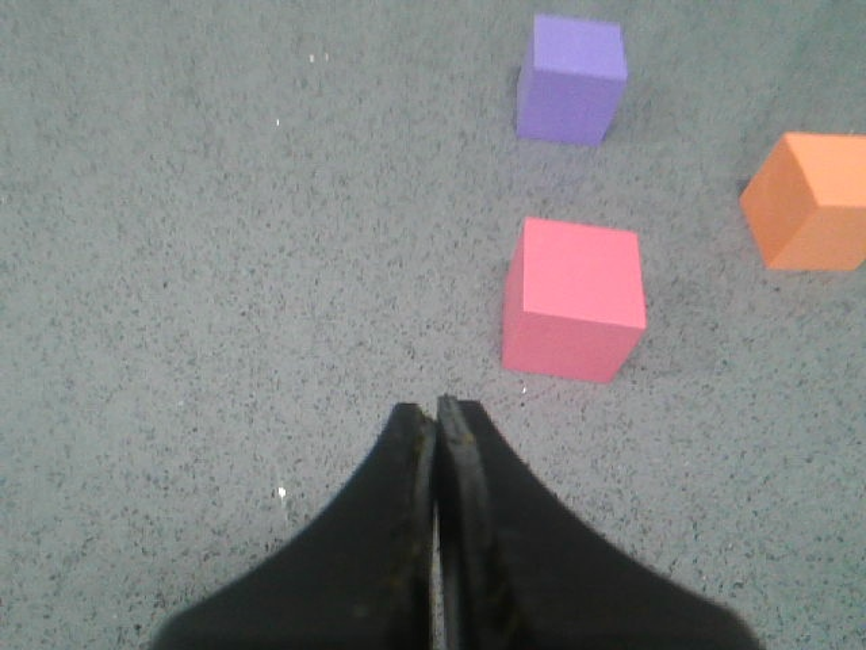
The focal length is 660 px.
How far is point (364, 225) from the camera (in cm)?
41.2
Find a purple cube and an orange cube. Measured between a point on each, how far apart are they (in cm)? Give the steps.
Purple cube: at (575, 73), depth ≈ 42.6 cm
Orange cube: at (804, 202), depth ≈ 38.7 cm
Difference in the image plane ≈ 15.2 cm
Depth difference = 42.6 - 38.7 = 3.9 cm
Straight-line distance = √(difference in the image plane² + depth difference²) = √(15.2² + 3.9²) = 15.7 cm
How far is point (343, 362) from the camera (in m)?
0.357
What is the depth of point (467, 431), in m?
0.105
